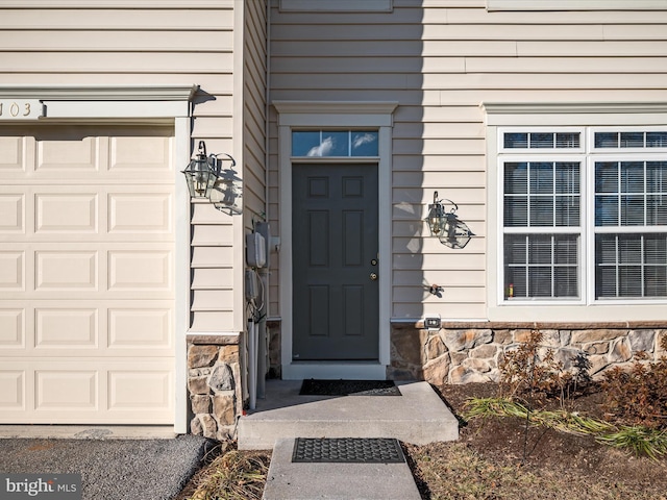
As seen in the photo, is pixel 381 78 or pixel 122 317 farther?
pixel 381 78

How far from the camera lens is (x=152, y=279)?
393 cm

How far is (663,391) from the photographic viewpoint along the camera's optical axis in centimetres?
391

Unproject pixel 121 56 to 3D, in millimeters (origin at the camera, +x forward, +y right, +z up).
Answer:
(3838, -1536, 1400)

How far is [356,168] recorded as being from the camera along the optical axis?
5.09 metres

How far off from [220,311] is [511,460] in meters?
2.18

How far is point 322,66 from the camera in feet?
16.4

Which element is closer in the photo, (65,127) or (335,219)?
(65,127)

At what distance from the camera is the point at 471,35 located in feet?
16.2

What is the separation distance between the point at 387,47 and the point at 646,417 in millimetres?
3718

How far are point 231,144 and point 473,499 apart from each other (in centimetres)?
276

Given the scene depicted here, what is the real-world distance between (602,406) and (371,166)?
2794 mm

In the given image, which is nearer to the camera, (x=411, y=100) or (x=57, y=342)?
(x=57, y=342)

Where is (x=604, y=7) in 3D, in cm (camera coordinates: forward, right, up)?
(488, 250, 223)

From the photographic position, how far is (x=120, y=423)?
155 inches

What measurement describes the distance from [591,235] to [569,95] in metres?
1.31

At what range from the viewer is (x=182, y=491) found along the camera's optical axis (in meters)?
3.08

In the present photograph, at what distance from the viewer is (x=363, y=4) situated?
4988 millimetres

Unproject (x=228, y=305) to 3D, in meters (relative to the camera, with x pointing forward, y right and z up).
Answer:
(3.78, -0.75, -0.40)

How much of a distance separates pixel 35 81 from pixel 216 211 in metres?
1.61

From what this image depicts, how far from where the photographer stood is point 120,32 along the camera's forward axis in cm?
383
